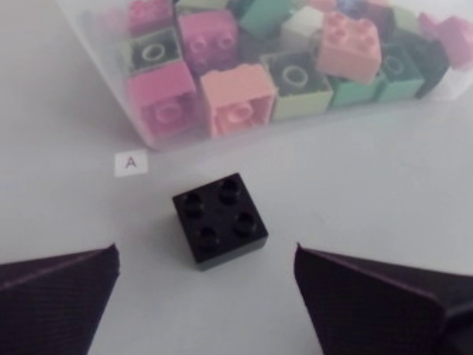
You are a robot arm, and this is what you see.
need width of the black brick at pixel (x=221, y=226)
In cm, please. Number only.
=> 3
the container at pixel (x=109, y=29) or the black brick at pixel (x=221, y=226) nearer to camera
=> container
